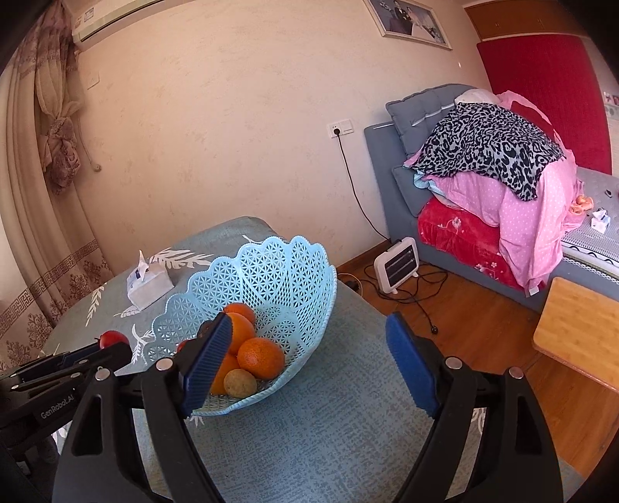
Estimate, in the real 3D scene, the distance from pixel (x=294, y=123) to pixel (x=165, y=398). Round it. Use a full sentence. Answer: The direct distance between pixel (x=294, y=123) and pixel (x=165, y=398) works out to 1.39m.
Which one is farther, camera-wise: pixel (x=480, y=325) or pixel (x=317, y=233)? Use a full sentence. Answer: Of pixel (x=480, y=325) and pixel (x=317, y=233), the camera is farther from pixel (x=317, y=233).
How much is the distance from pixel (x=317, y=233) to pixel (x=247, y=117)? Round it. Use a full sentence. Answer: Pixel (x=317, y=233) and pixel (x=247, y=117) are 0.79m apart.
Out of pixel (x=340, y=432) and pixel (x=165, y=398), which one is the farther away? Use a full sentence. Answer: In terms of distance to the camera, between pixel (x=340, y=432) and pixel (x=165, y=398) the larger belongs to pixel (x=340, y=432).
